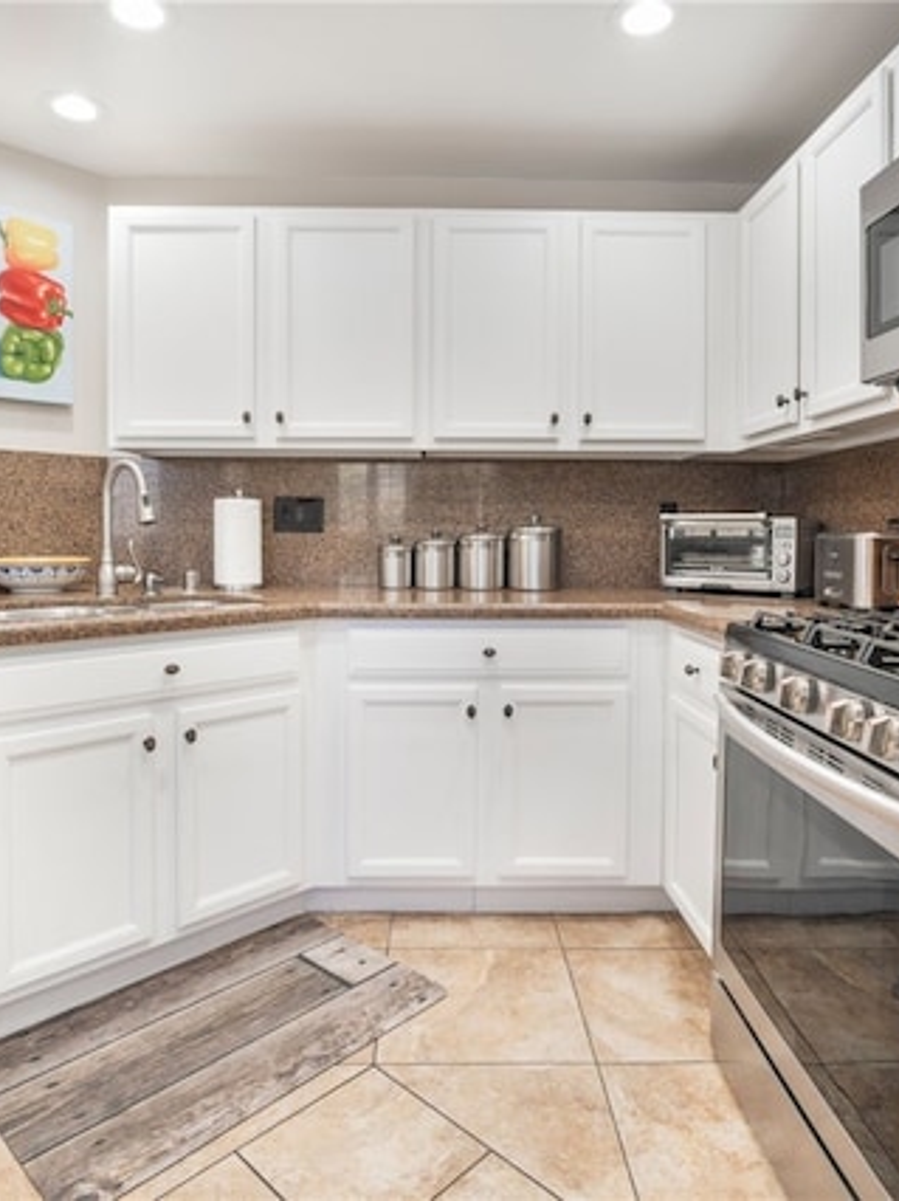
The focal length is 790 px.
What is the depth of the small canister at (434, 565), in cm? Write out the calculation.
Opposite edges: (434, 531), (434, 592)
True size ~ 20.7 cm
Size in the image = 592 - 531 = 61 px
Distance from the camera = focal length * true size / size in the image = 790 * 20.7 / 61 = 268.1 cm
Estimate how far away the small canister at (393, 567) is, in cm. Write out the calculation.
Opposite edges: (395, 535), (395, 592)
True size ~ 19.4 cm
Size in the image = 592 - 535 = 57 px
Distance from the camera = focal length * true size / size in the image = 790 * 19.4 / 57 = 268.9 cm
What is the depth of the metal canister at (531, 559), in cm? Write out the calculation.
Opposite edges: (534, 516), (534, 593)
True size ~ 26.4 cm
Size in the image = 593 - 516 = 77 px
Distance from the camera = focal length * true size / size in the image = 790 * 26.4 / 77 = 270.9 cm
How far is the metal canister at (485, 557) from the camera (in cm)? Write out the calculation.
Opposite edges: (481, 530), (481, 593)
True size ~ 21.4 cm
Size in the image = 593 - 530 = 63 px
Distance from the camera = focal length * true size / size in the image = 790 * 21.4 / 63 = 268.3 cm
